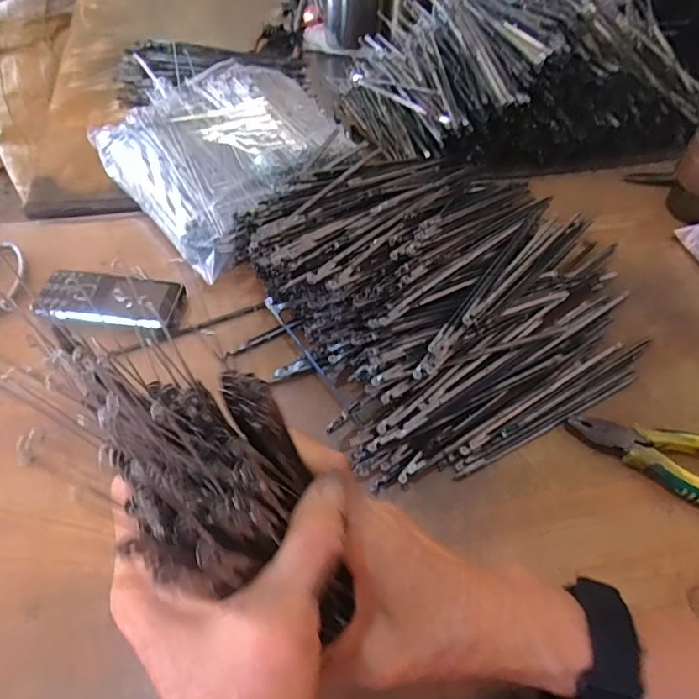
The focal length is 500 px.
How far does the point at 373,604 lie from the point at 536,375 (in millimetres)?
248

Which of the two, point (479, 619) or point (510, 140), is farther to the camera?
point (510, 140)

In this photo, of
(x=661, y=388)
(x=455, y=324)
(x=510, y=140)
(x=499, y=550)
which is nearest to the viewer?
(x=499, y=550)

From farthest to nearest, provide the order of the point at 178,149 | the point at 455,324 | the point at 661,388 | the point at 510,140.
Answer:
the point at 510,140
the point at 178,149
the point at 661,388
the point at 455,324

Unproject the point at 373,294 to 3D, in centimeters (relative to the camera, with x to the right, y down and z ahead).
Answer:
(1.7, -4.0, 36.4)

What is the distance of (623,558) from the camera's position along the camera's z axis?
342 millimetres

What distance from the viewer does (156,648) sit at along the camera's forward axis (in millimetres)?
172

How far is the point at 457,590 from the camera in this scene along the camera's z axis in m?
0.240

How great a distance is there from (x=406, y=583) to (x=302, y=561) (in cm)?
8.1

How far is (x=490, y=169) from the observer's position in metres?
0.563

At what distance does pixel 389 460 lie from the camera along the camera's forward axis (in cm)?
37.0

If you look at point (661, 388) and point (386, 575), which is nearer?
point (386, 575)

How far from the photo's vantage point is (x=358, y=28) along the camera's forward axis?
707mm

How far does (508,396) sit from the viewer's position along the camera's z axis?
400 mm

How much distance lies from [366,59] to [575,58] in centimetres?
27.9

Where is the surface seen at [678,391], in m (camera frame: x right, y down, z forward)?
(0.273, 0.035, 0.418)

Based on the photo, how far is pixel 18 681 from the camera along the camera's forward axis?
290 mm

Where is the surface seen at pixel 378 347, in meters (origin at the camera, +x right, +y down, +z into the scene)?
(0.022, -0.002, 0.387)

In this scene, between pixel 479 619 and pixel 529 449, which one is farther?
pixel 529 449

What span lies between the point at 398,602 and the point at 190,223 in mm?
359

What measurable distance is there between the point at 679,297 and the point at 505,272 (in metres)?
0.202

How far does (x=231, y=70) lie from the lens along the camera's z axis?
540 millimetres

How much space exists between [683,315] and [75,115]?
0.702 metres
